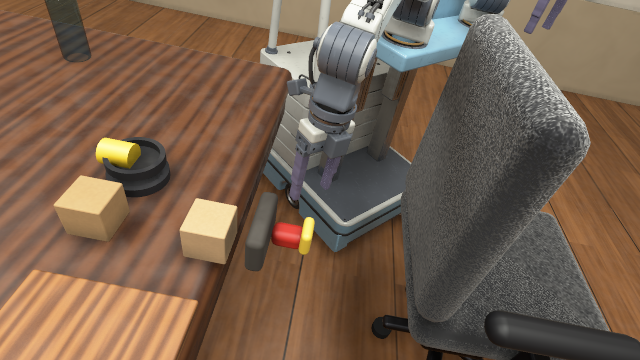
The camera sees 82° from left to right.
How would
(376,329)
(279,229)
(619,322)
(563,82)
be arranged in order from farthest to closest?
1. (563,82)
2. (619,322)
3. (376,329)
4. (279,229)

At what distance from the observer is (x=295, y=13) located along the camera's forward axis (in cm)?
308.1

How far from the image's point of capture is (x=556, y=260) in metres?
1.048

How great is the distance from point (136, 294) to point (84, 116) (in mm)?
492

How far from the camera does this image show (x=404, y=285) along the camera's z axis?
151.8cm

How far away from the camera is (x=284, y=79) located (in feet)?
3.556

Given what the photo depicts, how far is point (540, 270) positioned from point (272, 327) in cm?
86.7

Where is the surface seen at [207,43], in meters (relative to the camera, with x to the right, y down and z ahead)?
(-0.857, -1.040, 2.820)

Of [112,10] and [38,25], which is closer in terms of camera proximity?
[38,25]

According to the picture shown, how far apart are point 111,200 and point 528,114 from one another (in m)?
0.638

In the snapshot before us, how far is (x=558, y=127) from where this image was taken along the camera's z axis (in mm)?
489

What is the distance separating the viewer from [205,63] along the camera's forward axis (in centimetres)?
107.1

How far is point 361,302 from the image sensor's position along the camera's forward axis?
1.430 meters

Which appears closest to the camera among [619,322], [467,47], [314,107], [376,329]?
[314,107]

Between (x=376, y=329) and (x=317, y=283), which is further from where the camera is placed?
(x=317, y=283)

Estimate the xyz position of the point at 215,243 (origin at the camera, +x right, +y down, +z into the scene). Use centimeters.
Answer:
(-15.9, 9.7, 56.4)

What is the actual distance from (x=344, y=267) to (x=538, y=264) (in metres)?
0.728

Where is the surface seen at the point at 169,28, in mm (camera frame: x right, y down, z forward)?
(-1181, -1189, 2903)

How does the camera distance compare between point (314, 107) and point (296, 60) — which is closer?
point (314, 107)

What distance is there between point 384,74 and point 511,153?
1.053 metres

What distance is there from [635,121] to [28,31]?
12.917ft

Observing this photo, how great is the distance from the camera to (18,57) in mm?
941

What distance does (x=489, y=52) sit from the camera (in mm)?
705
